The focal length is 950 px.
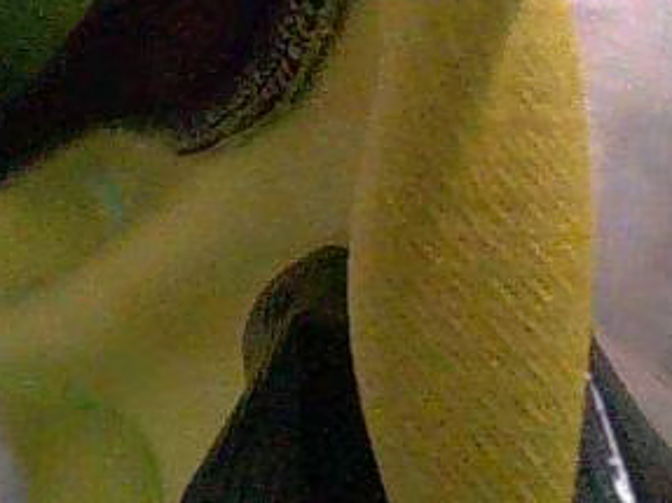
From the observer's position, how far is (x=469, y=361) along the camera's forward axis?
57 millimetres

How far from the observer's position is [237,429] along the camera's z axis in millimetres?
67

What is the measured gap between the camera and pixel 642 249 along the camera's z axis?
81.5cm

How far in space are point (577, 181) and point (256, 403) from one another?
1.06 inches

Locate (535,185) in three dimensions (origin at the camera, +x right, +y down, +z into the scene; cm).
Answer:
(1.2, -0.4, 5.6)

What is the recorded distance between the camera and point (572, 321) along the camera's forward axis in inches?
2.32

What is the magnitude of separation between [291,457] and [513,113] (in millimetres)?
25

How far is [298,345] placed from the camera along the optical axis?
2.71 inches

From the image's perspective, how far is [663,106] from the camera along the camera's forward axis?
86.3 centimetres

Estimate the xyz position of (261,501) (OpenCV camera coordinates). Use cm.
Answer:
(-0.5, 1.5, 5.9)

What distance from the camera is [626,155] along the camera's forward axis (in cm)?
84.3

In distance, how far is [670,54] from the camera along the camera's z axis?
0.880 m

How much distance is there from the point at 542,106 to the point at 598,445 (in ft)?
0.071

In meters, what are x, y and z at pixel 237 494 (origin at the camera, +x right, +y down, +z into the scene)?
(-0.006, 0.015, 0.061)

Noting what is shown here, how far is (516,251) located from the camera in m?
0.056

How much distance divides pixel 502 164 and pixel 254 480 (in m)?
0.025
